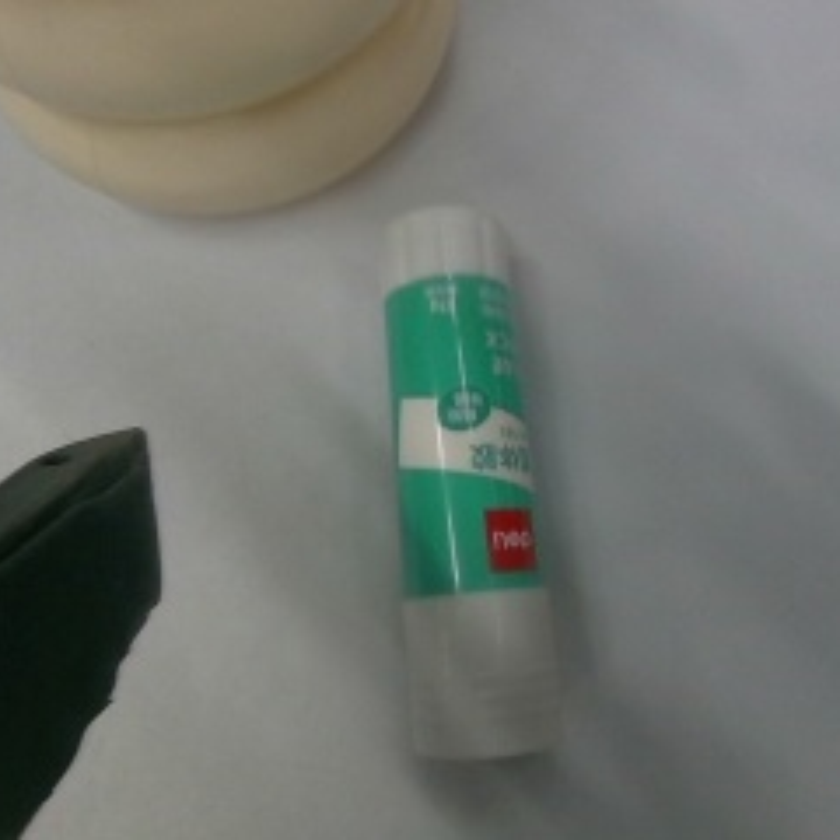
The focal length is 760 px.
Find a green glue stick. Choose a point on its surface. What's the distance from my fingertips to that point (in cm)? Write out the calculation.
Where the fingertips would meet: pixel (504, 462), depth ≈ 11.2 cm
Green glue stick: pixel (477, 614), depth ≈ 12.3 cm
Ahead = object depth - fingertip depth = 12.3 - 11.2 = 1.1 cm
Right of the fingertips ≈ -0.3 cm
Down from the fingertips ≈ 2.5 cm
Straight-line distance = √(ahead² + right² + down²) = √(1.1² + (-0.3)² + 2.5²) = 2.7 cm
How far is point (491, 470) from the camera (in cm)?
12.9
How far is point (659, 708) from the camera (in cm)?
14.2
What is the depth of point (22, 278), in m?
0.165
